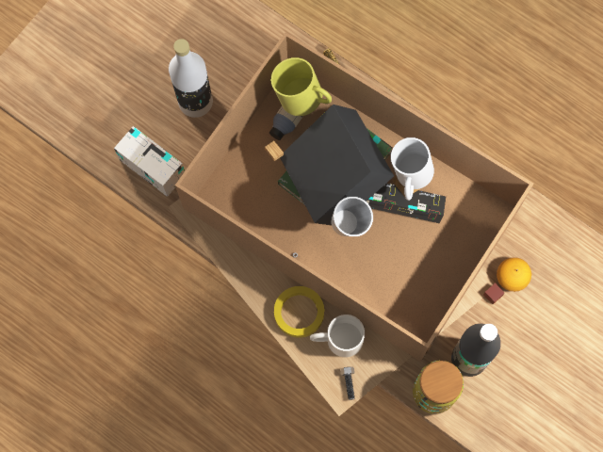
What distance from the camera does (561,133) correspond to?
3683 millimetres

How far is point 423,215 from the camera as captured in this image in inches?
102.93

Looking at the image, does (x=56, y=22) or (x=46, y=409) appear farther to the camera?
(x=46, y=409)

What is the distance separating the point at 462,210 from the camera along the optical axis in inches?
104.62

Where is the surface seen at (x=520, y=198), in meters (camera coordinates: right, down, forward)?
(0.438, -0.056, 2.489)

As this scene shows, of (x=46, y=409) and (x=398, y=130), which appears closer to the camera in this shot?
(x=398, y=130)

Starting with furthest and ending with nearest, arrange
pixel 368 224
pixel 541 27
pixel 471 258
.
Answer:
1. pixel 541 27
2. pixel 471 258
3. pixel 368 224

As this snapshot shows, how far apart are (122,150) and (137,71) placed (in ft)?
0.74

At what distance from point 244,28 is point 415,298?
2.352ft

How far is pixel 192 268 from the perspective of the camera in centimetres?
358.6

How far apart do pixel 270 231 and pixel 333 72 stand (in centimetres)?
36.1

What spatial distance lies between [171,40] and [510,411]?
1.09m

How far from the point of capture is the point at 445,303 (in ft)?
8.54

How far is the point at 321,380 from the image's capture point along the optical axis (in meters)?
2.57

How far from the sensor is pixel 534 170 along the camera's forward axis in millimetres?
3653

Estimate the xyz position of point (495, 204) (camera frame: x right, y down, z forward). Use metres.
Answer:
(0.414, -0.045, 2.660)

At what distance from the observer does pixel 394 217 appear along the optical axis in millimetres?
2655
